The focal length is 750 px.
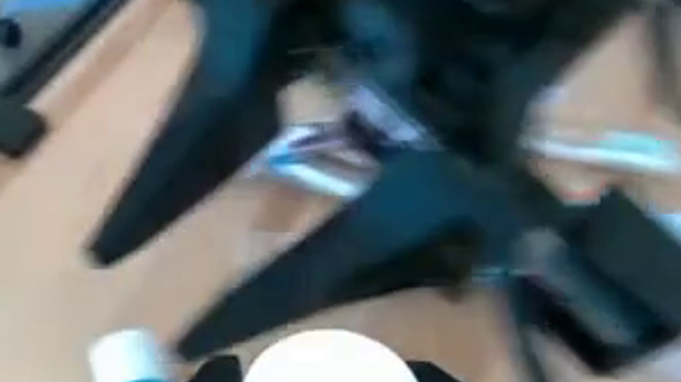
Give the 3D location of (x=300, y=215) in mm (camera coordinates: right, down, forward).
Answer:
(-18, 10, 314)

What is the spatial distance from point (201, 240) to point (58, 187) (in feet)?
0.226

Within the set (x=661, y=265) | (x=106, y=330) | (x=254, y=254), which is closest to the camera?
(x=661, y=265)

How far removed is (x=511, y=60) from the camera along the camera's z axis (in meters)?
0.178

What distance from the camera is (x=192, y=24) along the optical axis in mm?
399

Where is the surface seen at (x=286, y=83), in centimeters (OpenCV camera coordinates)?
(-1.6, -2.9, 20.9)

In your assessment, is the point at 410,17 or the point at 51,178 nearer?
the point at 410,17

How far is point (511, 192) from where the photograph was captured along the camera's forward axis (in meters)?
0.175

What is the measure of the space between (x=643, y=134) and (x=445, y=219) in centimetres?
22.5

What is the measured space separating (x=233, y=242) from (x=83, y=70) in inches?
5.25

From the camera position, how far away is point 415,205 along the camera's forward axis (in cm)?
16.8

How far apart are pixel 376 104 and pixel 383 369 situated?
0.366ft

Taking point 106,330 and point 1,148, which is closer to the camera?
point 106,330

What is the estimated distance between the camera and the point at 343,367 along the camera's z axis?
0.300ft

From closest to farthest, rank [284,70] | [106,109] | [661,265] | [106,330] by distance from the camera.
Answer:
[661,265]
[284,70]
[106,330]
[106,109]

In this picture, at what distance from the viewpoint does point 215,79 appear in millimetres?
188

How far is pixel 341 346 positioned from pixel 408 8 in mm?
109

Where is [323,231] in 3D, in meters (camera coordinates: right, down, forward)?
(-0.005, 0.010, 0.174)

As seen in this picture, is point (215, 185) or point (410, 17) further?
point (215, 185)

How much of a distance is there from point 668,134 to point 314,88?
0.556ft

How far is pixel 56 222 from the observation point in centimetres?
29.7

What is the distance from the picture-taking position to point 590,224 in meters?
0.159

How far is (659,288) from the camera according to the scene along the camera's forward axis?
0.503 ft
